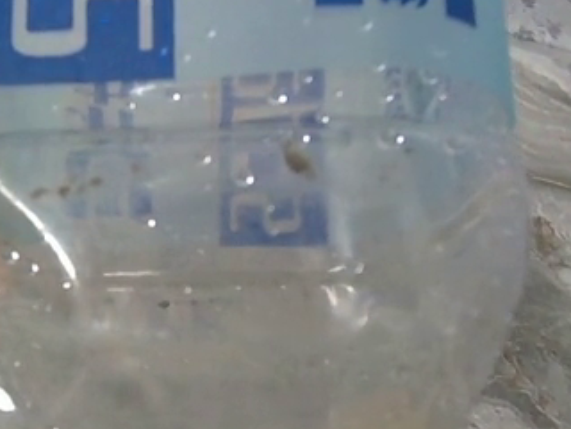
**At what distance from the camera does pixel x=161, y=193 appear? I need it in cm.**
Somewhere near 7.1 cm.

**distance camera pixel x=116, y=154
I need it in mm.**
It's roughly 71 mm from the lens.

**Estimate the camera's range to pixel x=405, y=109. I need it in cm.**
8.0 cm or so.

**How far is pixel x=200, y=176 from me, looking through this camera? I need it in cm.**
Looks like 7.2 cm.

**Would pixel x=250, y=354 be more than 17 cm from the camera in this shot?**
no

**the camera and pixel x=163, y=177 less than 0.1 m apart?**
yes

